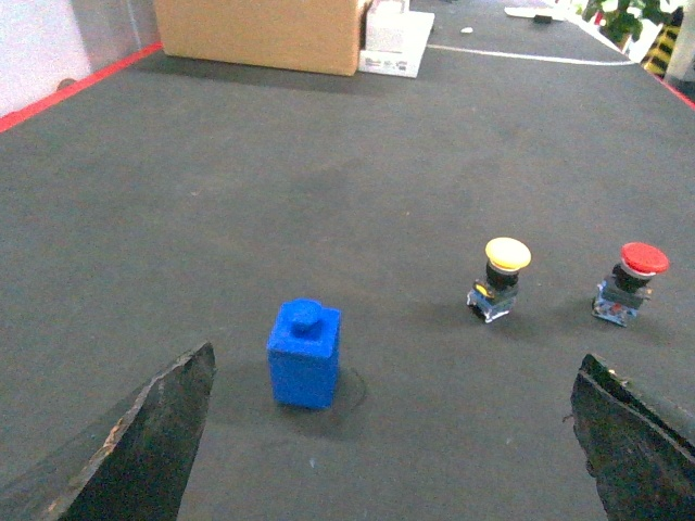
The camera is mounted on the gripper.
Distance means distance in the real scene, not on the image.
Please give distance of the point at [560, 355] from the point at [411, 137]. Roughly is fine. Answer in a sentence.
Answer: A straight line from the point at [560, 355] to the point at [411, 137] would be 490 mm long.
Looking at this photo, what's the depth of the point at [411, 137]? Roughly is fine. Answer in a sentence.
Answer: In this image, the depth of the point at [411, 137] is roughly 769 mm.
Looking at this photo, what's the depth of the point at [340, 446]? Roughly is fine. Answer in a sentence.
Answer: Along the camera's viewing axis, the point at [340, 446] is 326 mm out.
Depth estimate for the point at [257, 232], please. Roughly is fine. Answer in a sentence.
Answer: Looking through the camera, the point at [257, 232] is about 524 mm away.
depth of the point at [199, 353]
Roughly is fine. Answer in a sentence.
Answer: Looking through the camera, the point at [199, 353] is about 96 mm away.
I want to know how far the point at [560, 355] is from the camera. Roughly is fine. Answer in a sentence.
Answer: The range from the camera to the point at [560, 355] is 404 mm.
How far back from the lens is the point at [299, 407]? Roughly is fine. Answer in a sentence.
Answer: Relative to the camera, the point at [299, 407] sits at a depth of 348 mm.
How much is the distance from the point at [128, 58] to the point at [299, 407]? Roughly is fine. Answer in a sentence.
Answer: The distance separating the point at [128, 58] and the point at [299, 407] is roughly 1014 mm.
